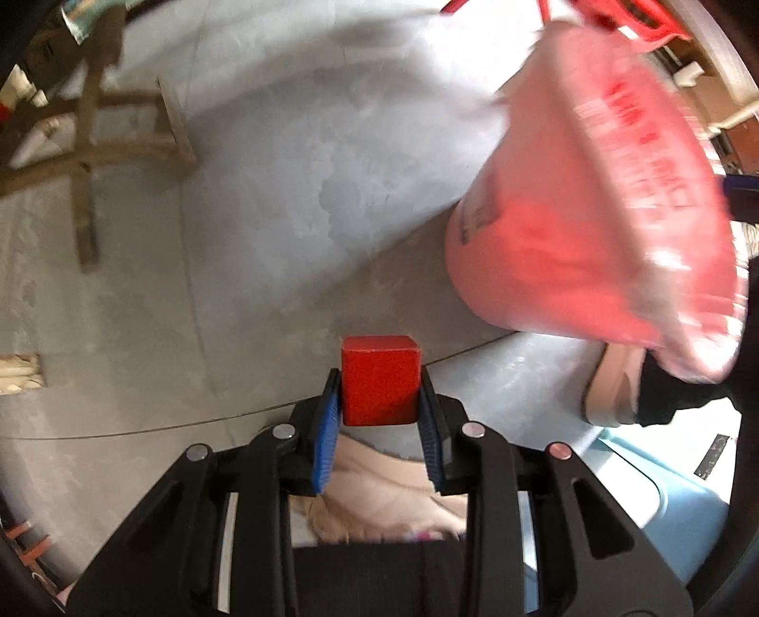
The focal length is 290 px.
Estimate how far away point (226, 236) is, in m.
0.321
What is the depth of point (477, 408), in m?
0.322
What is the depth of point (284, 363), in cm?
31.2
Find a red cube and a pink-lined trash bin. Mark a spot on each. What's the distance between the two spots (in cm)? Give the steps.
Red cube: pixel (380, 367), depth ≈ 9.8 cm
Pink-lined trash bin: pixel (594, 226), depth ≈ 8.7 cm
Difference across the image ≈ 9.6 cm
Depth difference = 9.8 − 8.7 = 1.1 cm
Straight-line distance = √(difference across the image² + depth difference²) = √(9.6² + 1.1²) = 9.7 cm
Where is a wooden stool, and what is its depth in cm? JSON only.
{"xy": [170, 142], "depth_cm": 28.9}
